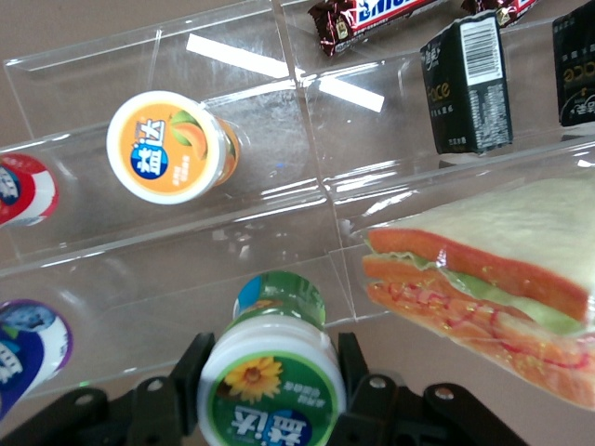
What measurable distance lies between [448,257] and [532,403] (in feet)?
1.178

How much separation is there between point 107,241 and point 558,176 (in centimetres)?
36.7

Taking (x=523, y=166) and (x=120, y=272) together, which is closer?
(x=523, y=166)

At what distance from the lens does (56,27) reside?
31.7 cm

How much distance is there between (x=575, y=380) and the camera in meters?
0.112

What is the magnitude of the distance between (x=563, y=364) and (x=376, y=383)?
6.3cm

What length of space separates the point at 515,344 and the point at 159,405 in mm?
118

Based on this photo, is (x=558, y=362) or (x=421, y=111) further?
(x=421, y=111)

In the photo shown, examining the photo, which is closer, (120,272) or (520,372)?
(520,372)

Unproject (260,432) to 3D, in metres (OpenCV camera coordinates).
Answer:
(-0.014, 0.074, 0.126)

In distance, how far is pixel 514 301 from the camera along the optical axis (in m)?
0.120

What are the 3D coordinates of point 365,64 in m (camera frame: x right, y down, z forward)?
(0.059, -0.146, 0.326)

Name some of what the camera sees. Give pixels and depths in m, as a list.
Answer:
- green gum (271, 390): 0.123 m

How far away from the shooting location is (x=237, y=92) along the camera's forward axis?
32.8 centimetres

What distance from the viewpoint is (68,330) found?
0.205 metres

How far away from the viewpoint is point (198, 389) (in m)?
0.122

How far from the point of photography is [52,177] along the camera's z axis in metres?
0.249

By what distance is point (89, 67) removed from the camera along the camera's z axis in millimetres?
322
